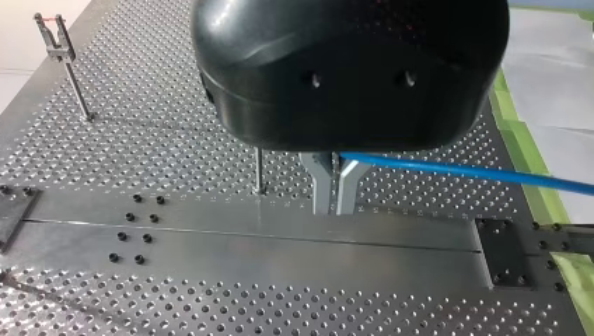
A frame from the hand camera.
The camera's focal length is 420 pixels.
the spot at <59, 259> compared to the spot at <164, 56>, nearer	the spot at <59, 259>
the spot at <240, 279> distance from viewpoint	49.4 cm
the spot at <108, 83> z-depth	72.6 cm
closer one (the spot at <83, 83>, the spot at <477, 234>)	the spot at <477, 234>
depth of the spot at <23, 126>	64.5 cm
